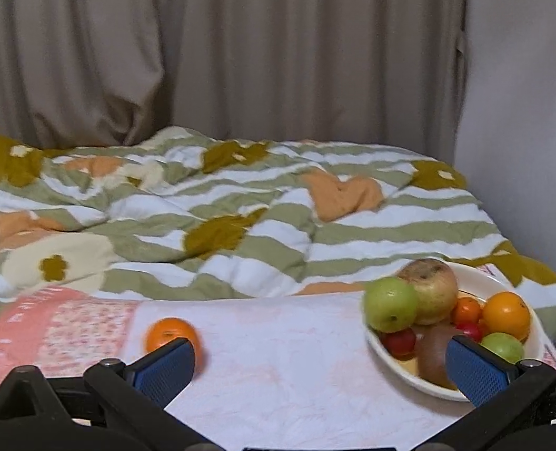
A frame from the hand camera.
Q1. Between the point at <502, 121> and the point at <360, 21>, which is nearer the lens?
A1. The point at <502, 121>

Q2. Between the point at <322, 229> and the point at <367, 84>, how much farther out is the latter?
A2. 47.8 centimetres

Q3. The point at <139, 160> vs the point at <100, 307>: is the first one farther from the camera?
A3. Yes

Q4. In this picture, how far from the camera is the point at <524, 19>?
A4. 85.8 centimetres

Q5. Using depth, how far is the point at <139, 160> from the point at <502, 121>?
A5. 114.5 centimetres

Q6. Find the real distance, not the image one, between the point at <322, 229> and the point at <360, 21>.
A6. 84.1 centimetres

